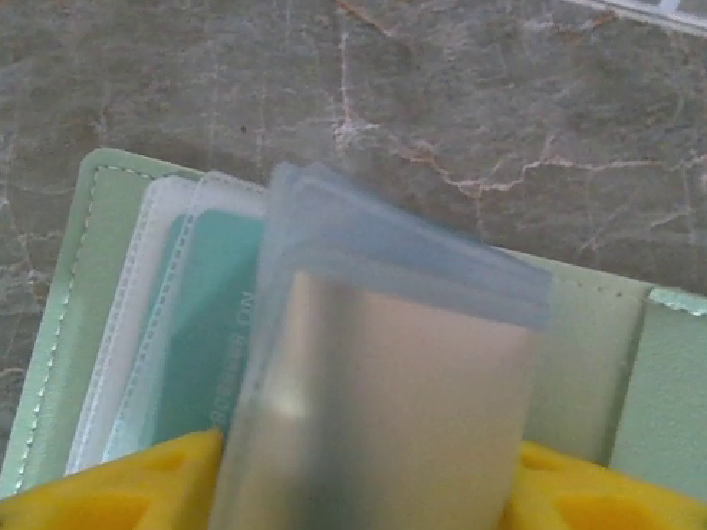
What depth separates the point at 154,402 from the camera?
0.107 metres

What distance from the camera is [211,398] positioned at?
0.344 ft

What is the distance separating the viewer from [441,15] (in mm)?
104

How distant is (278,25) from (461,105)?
0.040 m

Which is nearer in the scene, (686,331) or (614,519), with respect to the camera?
(614,519)

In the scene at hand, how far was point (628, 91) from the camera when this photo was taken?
99mm

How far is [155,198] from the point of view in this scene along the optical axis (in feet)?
0.364

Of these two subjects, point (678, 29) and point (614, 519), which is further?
point (678, 29)

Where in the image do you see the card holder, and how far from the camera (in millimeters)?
(704,401), 94 millimeters

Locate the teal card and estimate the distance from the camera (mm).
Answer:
(194, 328), 107 mm

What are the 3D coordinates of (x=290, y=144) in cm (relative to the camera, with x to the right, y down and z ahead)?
(-1.2, -2.3, 10.8)

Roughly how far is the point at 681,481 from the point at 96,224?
117mm

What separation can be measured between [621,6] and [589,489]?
0.269 ft

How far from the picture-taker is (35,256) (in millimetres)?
115

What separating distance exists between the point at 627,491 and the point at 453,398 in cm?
3.0

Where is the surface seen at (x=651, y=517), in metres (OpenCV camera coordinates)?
(0.036, 0.031, 0.069)

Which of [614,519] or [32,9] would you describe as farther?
[32,9]

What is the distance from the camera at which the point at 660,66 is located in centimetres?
9.8

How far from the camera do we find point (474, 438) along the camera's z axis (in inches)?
3.81
